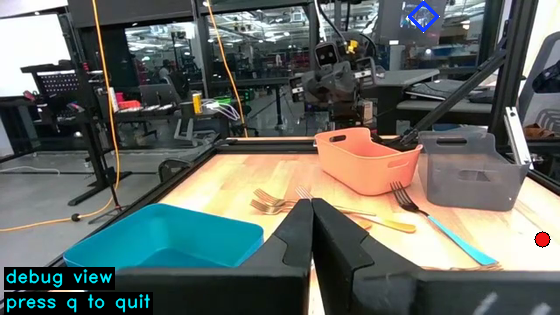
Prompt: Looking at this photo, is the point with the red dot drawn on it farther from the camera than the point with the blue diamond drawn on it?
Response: no

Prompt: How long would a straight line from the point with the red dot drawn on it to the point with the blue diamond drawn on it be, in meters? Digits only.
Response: 1.02

